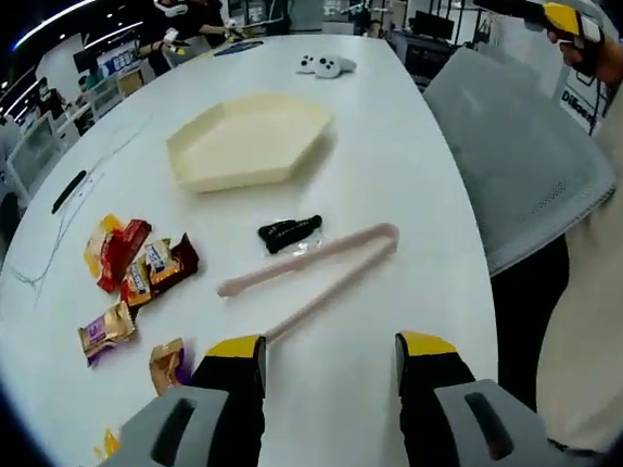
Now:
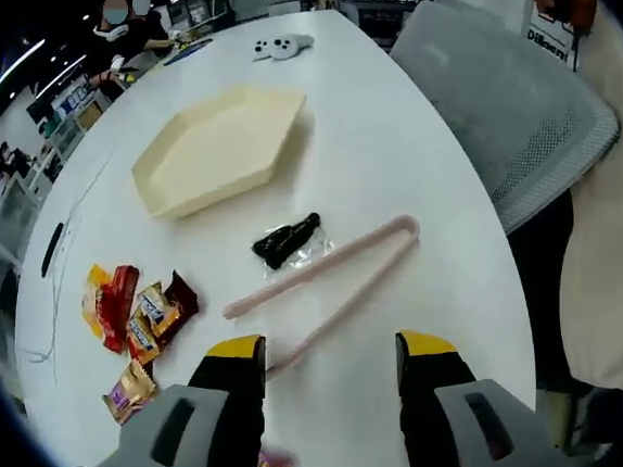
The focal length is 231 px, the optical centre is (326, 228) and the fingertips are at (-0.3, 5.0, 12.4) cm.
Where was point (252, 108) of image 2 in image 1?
[287, 114]
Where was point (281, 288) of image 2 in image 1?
[273, 272]
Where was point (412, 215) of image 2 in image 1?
[394, 224]
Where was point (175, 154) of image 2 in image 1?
[209, 137]
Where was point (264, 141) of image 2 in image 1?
[290, 145]
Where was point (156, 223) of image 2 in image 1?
[180, 191]
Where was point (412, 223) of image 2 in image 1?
[393, 231]
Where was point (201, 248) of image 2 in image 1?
[213, 221]
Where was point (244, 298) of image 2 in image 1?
[240, 276]
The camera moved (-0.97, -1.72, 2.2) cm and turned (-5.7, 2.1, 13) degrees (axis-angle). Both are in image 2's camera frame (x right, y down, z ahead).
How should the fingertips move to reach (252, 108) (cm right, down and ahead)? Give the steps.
In image 1: (287, 114)
Lens distortion: too large to triangulate
Depth by eye: about 25.6 cm
Right of the camera: about -9.6 cm
Down from the camera: about -15.5 cm
Offset = (right, down, depth) - fingertips = (-9.6, -15.5, 25.6) - (-0.3, 5.0, 12.4) = (-9.3, -20.5, 13.2) cm
Would the fingertips close on that exact spot? no
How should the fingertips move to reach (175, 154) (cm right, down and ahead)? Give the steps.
In image 1: (209, 137)
Lens distortion: too large to triangulate
Depth by eye: about 23.0 cm
Right of the camera: about -18.8 cm
Down from the camera: about -9.2 cm
Offset = (right, down, depth) - fingertips = (-18.8, -9.2, 23.0) - (-0.3, 5.0, 12.4) = (-18.5, -14.2, 10.6) cm
Would the fingertips close on that exact spot? no
